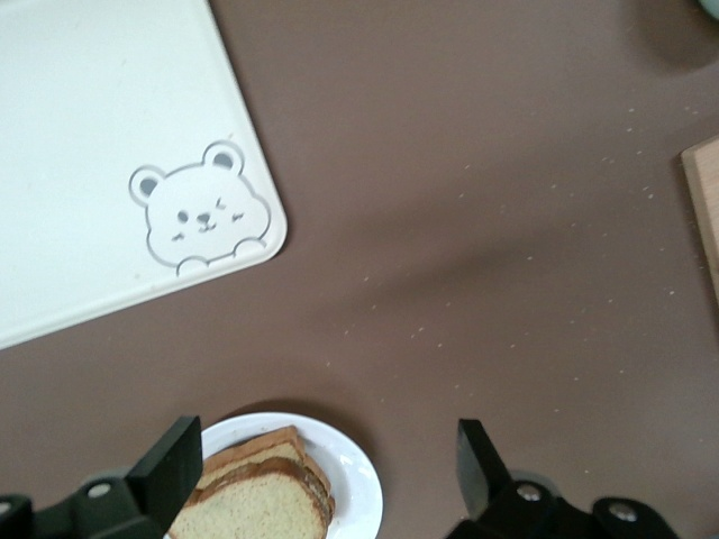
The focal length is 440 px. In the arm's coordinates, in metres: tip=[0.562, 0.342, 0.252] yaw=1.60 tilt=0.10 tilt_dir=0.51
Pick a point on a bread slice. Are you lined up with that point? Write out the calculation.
Bread slice: pixel (263, 500)
Going straight down, the gripper lands at: (335, 278)
Gap right in the image ≈ -0.072 m
Gap up in the image ≈ -0.196 m
Image right, in the arm's axes = (cos(yaw), sin(yaw)) = (cos(1.60), sin(1.60)) = (-0.029, 1.000)
Image up, in the arm's axes = (-sin(yaw), cos(yaw)) = (-1.000, -0.029)
Move = gap right × image right + gap up × image up = -0.072 × (-0.029, 1.000) + (-0.196) × (-1.000, -0.029) = (0.198, -0.066) m
Goal = tip + move = (0.562, 0.342) + (0.198, -0.066) = (0.760, 0.276) m
Length of the move = √(0.198² + (-0.066)²) = 0.209 m
Lined up (within 0.02 m)? 0.209 ≥ 0.02, so no
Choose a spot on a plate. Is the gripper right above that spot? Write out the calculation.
Plate: pixel (351, 472)
Going straight down, the gripper lands at: (335, 278)
Gap right in the image ≈ 0.011 m
Gap up in the image ≈ -0.199 m
Image right, in the arm's axes = (cos(yaw), sin(yaw)) = (cos(1.60), sin(1.60)) = (-0.029, 1.000)
Image up, in the arm's axes = (-sin(yaw), cos(yaw)) = (-1.000, -0.029)
Move = gap right × image right + gap up × image up = 0.011 × (-0.029, 1.000) + (-0.199) × (-1.000, -0.029) = (0.199, 0.017) m
Goal = tip + move = (0.562, 0.342) + (0.199, 0.017) = (0.761, 0.359) m
Length of the move = √(0.199² + 0.017²) = 0.200 m
Lined up (within 0.02 m)? 0.200 ≥ 0.02, so no
